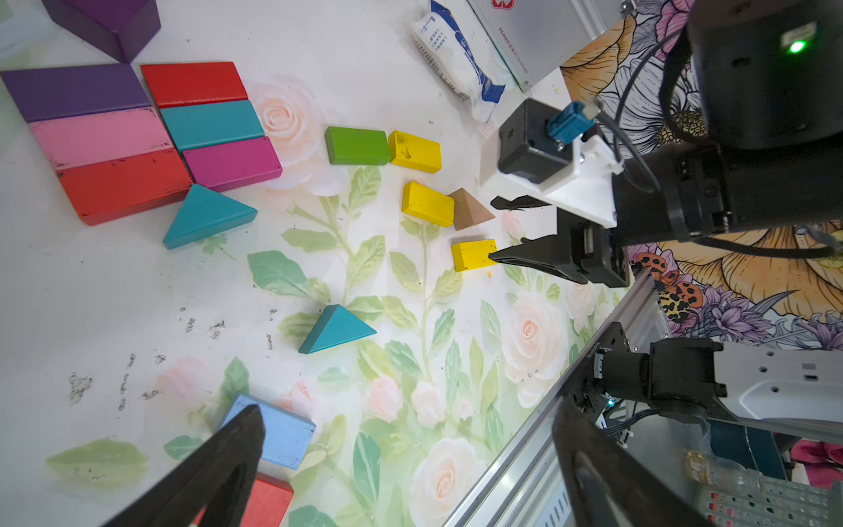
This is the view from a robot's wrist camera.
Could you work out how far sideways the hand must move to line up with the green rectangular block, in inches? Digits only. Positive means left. 2.1
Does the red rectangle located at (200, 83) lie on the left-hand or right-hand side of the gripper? left
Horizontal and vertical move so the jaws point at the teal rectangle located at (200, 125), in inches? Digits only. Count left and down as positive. 6.1, -2.7
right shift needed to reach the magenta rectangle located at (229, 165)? no
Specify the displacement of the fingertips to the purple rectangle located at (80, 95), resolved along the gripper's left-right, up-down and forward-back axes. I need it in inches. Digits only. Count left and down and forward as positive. 8.1, -3.5, 5.6
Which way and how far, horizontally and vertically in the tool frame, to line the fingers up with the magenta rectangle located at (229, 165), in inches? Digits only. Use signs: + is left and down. 5.4, -1.7
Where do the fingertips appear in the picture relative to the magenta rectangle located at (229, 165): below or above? below
